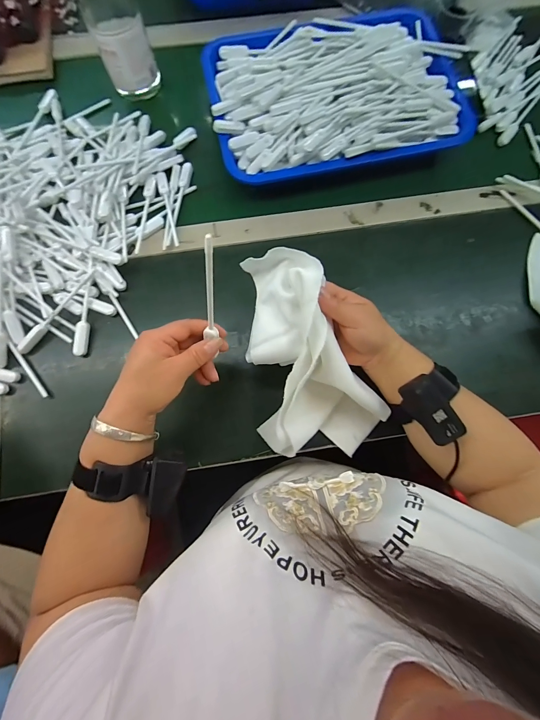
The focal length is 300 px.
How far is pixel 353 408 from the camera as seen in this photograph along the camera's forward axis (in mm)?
378

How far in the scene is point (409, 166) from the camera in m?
0.516

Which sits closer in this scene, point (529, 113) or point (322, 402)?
point (322, 402)

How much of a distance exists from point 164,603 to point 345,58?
680 millimetres

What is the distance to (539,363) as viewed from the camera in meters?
0.407

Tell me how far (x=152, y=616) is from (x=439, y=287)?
1.601 feet

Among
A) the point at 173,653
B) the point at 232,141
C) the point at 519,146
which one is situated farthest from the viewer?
the point at 519,146

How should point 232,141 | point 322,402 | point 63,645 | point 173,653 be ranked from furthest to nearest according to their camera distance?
point 232,141 > point 322,402 > point 63,645 > point 173,653

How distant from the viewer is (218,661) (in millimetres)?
178

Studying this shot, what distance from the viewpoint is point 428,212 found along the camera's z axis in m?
0.448

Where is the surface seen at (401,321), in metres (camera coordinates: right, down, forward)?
(0.181, -0.054, 0.417)

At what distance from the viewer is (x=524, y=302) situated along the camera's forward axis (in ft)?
1.373

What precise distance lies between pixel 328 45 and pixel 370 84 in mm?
95

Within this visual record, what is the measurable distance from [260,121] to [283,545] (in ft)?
1.699

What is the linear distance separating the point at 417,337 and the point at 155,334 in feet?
1.089

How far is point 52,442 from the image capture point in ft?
1.284

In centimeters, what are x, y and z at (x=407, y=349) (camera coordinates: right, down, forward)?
(15.2, -1.1, 33.6)

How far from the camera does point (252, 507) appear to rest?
11.52 inches

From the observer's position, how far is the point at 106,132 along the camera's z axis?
1.548 feet

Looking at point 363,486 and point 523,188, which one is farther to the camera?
point 523,188

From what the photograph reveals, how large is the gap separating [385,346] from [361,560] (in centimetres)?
20.3

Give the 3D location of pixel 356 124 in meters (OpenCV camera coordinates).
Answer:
(0.125, -0.339, 0.434)
